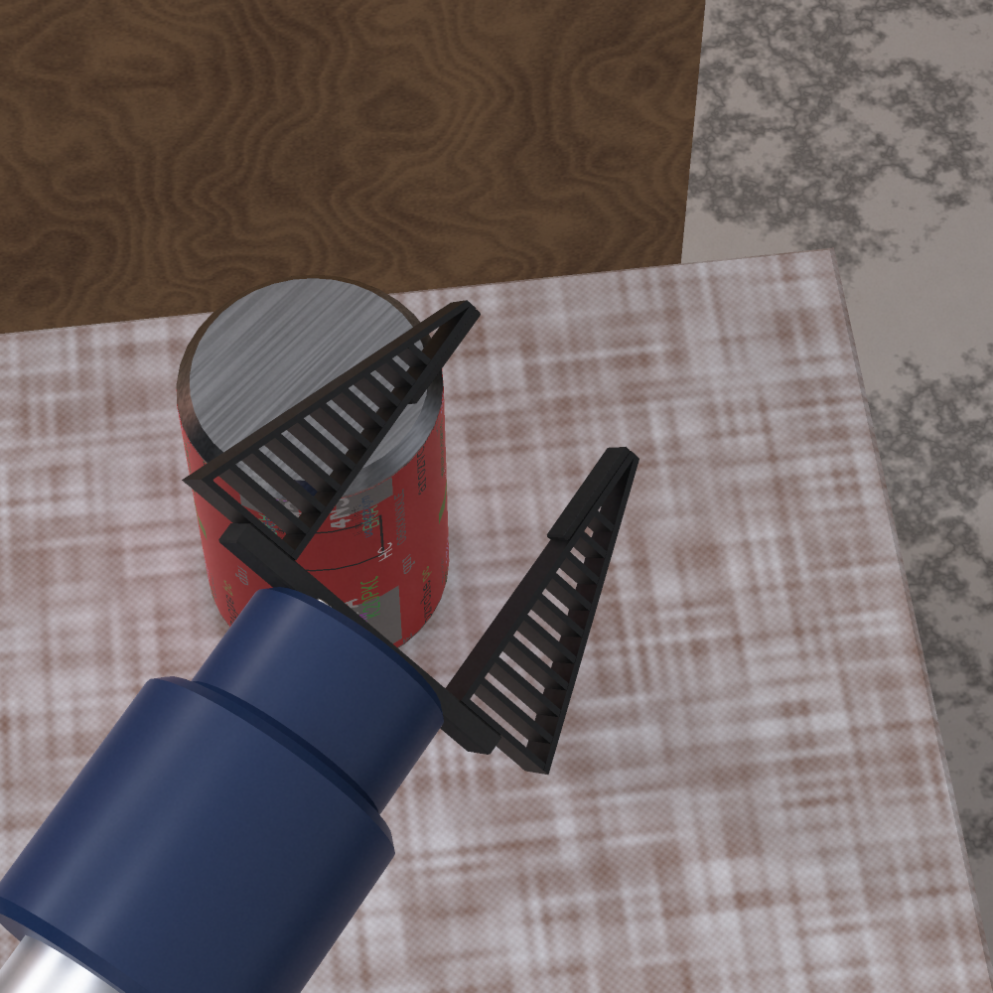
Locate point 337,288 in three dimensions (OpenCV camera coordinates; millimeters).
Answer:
(-45, -58, 824)

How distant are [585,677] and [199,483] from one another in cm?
22.0

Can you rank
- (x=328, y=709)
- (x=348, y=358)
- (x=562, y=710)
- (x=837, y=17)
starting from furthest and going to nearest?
(x=837, y=17)
(x=348, y=358)
(x=562, y=710)
(x=328, y=709)

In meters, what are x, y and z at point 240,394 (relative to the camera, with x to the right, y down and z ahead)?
(-0.070, -0.028, 0.806)

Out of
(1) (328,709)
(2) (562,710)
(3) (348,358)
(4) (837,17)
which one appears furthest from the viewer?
(4) (837,17)

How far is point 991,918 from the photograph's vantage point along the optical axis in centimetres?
150.7

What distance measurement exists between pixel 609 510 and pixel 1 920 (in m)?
0.184

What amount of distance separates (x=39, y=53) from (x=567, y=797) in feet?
1.657

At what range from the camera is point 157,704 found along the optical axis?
2.250ft

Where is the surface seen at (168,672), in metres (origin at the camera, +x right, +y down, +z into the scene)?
(-0.099, 0.053, 0.887)

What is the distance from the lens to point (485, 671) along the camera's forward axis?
72.7 cm

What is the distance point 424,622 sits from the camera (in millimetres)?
888

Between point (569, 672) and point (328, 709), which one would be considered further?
point (569, 672)

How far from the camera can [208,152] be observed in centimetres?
130.5

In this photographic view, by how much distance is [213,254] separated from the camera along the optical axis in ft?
4.505

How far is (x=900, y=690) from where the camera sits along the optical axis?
0.883 metres

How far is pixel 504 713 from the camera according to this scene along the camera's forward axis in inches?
29.02

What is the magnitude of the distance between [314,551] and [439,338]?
0.367 feet

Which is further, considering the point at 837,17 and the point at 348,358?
the point at 837,17

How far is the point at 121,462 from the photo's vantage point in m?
0.924

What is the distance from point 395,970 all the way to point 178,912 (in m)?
0.189

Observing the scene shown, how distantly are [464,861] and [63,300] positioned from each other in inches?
23.74
